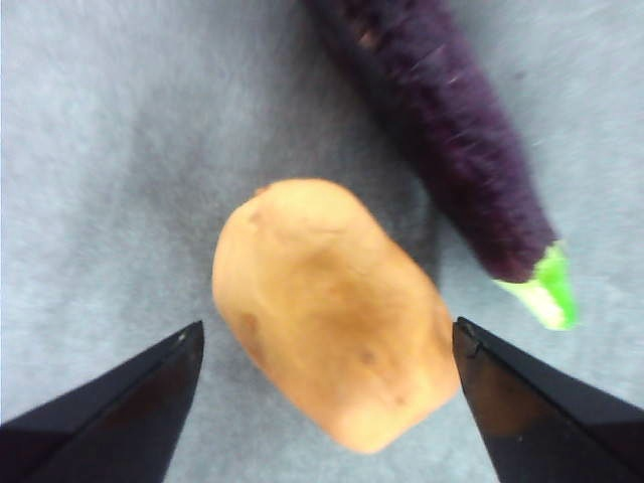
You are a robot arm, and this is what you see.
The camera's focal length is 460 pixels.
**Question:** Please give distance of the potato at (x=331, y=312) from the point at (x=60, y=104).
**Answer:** 5.1 inches

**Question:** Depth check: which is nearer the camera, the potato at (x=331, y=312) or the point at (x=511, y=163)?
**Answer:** The potato at (x=331, y=312)

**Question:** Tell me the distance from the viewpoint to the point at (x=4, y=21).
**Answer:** 6.5 inches

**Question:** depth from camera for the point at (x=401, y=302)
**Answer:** 5.3 inches

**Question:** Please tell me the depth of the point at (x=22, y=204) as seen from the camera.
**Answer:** 6.6 inches

